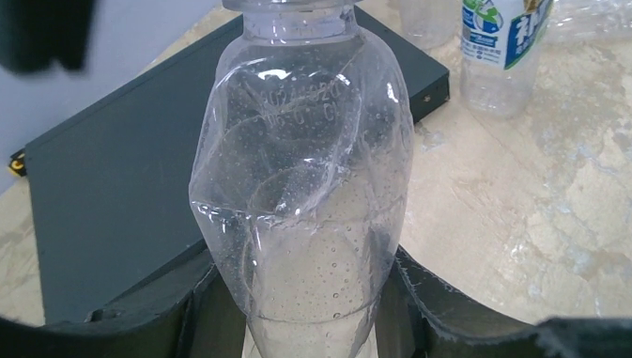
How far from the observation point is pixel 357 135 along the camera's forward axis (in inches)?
3.24

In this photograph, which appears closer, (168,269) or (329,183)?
(329,183)

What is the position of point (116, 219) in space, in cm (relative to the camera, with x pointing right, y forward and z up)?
(-19.9, 41.3, -4.0)

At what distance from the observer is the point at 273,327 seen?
0.307ft

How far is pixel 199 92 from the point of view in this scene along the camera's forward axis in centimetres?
48.6

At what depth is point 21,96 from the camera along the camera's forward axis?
529 millimetres

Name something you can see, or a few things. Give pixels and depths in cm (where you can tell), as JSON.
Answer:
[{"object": "black box", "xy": [117, 196], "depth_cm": 42.9}, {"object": "labelled bottle", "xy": [503, 26], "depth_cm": 30.9}, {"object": "clear bottle", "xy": [302, 177]}]

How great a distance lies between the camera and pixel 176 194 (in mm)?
409

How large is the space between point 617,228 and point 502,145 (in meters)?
0.118

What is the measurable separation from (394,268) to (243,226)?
4.2cm

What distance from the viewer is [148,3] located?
1.953 feet

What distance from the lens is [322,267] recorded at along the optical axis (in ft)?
0.285

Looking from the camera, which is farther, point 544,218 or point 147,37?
point 147,37

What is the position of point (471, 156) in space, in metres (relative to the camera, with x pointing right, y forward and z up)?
(0.152, 0.387, 0.022)

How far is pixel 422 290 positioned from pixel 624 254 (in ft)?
1.012

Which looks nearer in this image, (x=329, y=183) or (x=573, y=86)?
(x=329, y=183)

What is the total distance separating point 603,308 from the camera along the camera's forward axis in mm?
290
